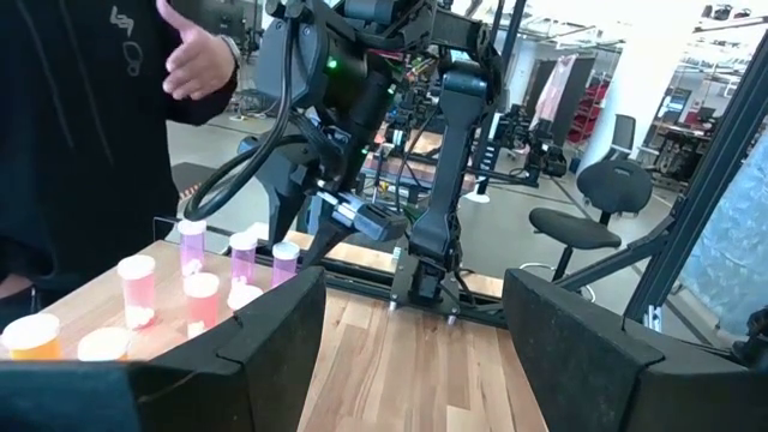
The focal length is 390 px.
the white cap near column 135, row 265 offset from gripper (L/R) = left by 23 cm
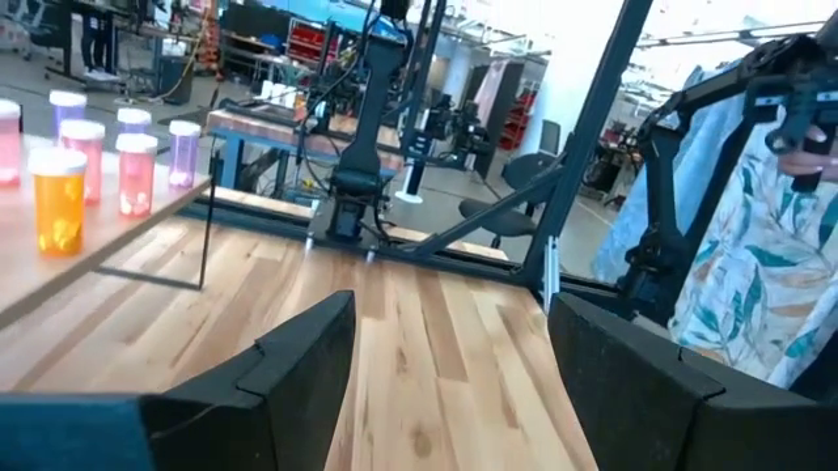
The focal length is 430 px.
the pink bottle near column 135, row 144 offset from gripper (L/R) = left by 24 cm
